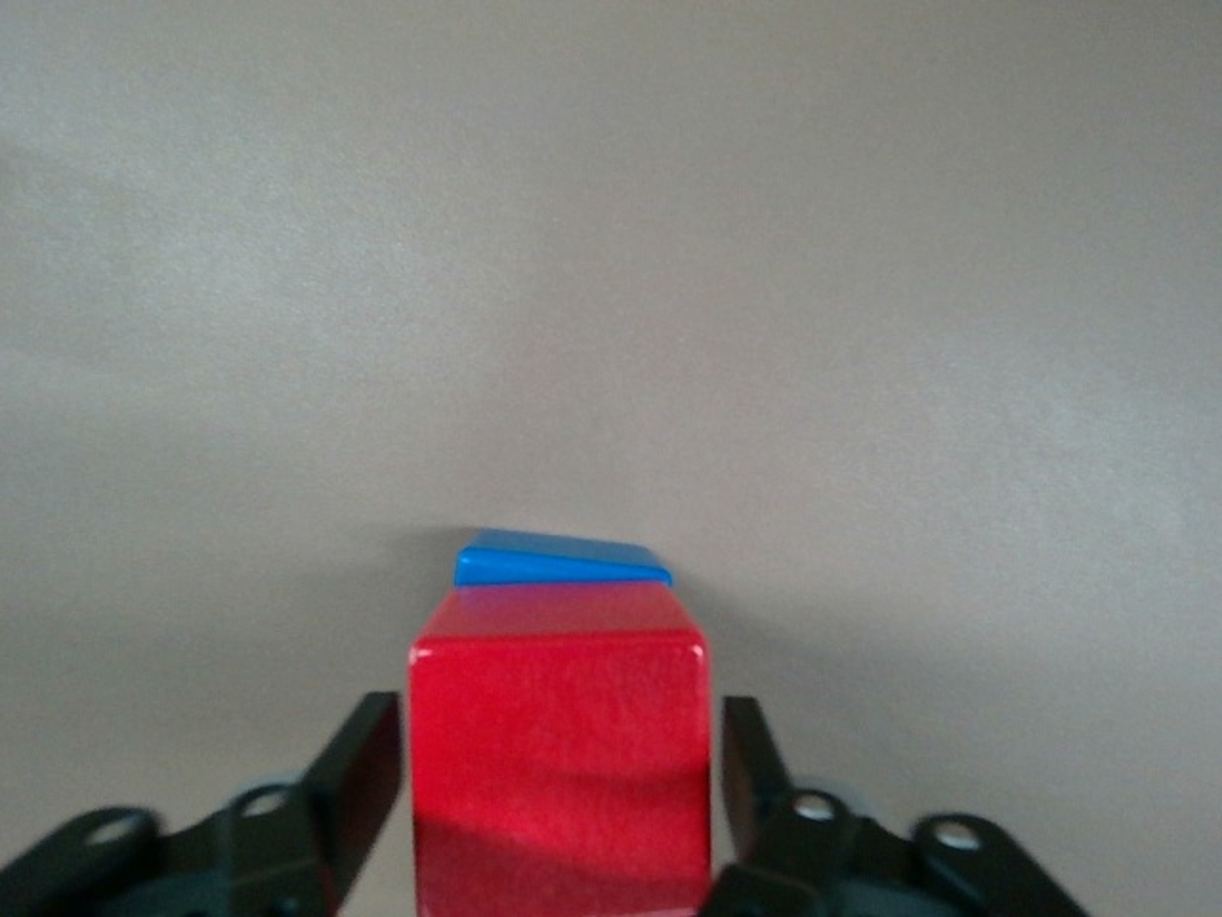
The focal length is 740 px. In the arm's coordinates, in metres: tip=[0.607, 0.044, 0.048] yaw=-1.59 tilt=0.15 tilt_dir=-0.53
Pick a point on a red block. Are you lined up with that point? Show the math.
Red block: pixel (558, 734)
Spot straight below the gripper: (567, 730)
Offset right in the image ≈ -0.002 m
Offset up in the image ≈ 0.014 m
Image right, in the arm's axes = (cos(yaw), sin(yaw)) = (cos(-1.59), sin(-1.59)) = (-0.019, -1.000)
Image up, in the arm's axes = (-sin(yaw), cos(yaw)) = (1.000, -0.019)
Move = offset right × image right + offset up × image up = -0.002 × (-0.019, -1.000) + 0.014 × (1.000, -0.019) = (0.014, 0.002) m
New position = tip + move = (0.607, 0.044) + (0.014, 0.002) = (0.621, 0.046) m
Distance to move = √(0.014² + 0.002²) = 0.014 m
Lined up (within 0.02 m)? 0.014 < 0.02, so yes
